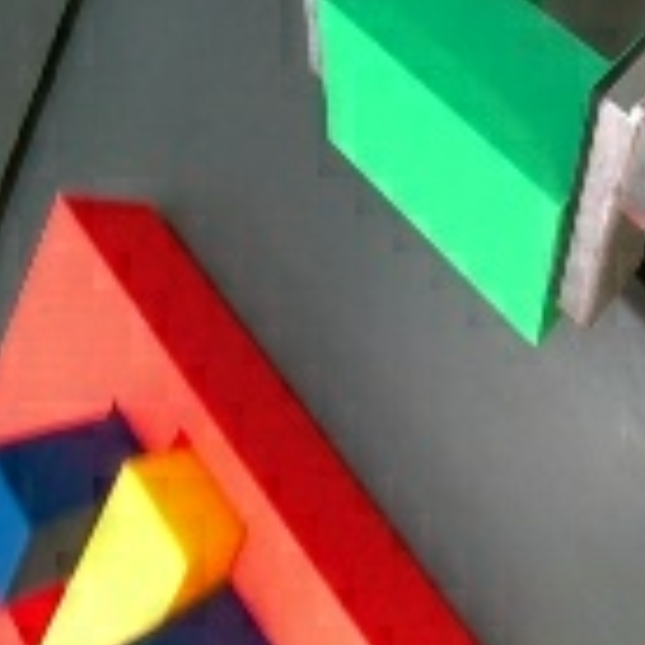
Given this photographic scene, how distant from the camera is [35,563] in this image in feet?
0.855

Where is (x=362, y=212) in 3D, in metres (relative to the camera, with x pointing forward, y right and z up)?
(0.302, 0.017, 0.034)

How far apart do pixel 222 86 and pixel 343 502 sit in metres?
0.152

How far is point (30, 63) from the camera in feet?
1.278

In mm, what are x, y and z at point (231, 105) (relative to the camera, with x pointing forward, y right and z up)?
(336, -40, 74)

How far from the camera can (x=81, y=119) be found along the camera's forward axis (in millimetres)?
390

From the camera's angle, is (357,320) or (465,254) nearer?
(465,254)

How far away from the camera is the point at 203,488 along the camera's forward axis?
0.275 m

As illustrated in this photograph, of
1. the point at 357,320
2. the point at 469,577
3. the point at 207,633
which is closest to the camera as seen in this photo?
the point at 207,633

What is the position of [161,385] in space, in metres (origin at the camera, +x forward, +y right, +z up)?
(0.292, -0.061, -0.018)

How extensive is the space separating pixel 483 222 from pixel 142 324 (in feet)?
0.617

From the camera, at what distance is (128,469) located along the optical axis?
265 mm

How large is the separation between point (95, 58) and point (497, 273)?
0.983 ft

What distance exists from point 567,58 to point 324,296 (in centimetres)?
18.6

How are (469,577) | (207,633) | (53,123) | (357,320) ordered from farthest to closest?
(53,123)
(357,320)
(469,577)
(207,633)

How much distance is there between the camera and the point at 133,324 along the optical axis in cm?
29.9

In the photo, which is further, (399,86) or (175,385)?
(175,385)

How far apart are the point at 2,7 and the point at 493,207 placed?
32.4 cm

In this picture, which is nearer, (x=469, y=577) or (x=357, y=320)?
(x=469, y=577)

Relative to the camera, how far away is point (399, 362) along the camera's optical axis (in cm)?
29.5

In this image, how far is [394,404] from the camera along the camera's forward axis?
29.7 cm

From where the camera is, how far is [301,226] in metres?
0.318

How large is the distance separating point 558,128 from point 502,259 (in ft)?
0.069
